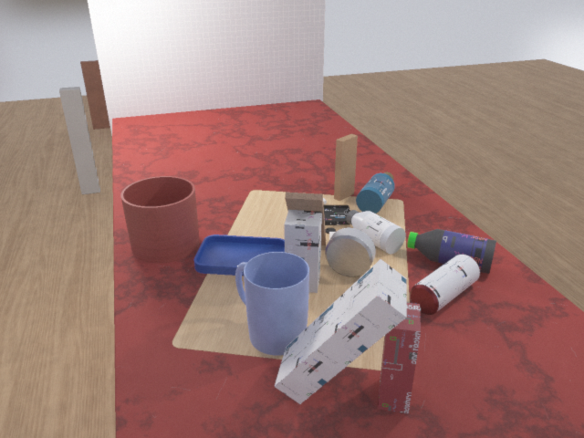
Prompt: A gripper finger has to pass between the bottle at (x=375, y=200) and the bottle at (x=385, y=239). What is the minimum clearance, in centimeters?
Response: 5.8 cm

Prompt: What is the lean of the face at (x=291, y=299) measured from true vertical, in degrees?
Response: 0°

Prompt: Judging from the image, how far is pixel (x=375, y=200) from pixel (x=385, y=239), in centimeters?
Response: 16.2 cm

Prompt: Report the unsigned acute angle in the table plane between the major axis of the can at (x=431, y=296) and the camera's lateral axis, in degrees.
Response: 43°

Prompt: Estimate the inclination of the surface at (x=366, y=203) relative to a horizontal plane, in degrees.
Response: 90°

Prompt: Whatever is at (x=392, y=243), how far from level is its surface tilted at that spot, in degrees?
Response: 90°

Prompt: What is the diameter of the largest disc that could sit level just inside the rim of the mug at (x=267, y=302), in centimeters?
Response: 9.0 cm

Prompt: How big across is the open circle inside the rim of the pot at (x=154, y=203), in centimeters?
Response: 12.6 cm

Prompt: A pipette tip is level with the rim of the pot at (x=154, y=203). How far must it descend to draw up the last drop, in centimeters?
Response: 11.0 cm

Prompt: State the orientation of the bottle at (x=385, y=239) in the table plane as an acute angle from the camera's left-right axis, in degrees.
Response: 53°

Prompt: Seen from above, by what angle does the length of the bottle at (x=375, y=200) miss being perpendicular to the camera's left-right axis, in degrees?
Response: 26°

